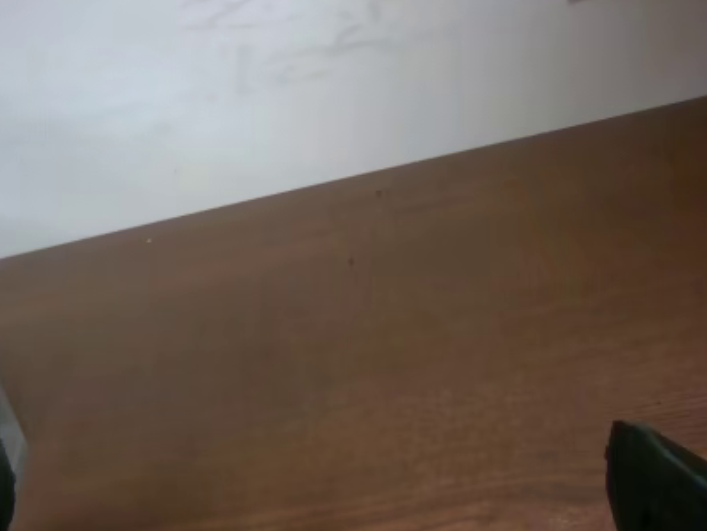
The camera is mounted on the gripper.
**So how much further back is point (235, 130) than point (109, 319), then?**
129 mm.

